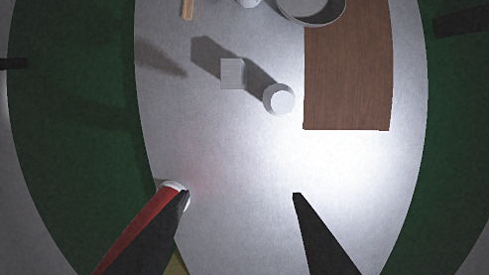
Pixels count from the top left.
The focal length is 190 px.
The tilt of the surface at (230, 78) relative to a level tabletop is 0 deg.
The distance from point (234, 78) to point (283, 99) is 7.6 centimeters.
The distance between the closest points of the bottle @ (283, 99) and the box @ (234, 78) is 3.3 centimeters.
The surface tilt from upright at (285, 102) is 90 deg.
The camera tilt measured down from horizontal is 74 deg.
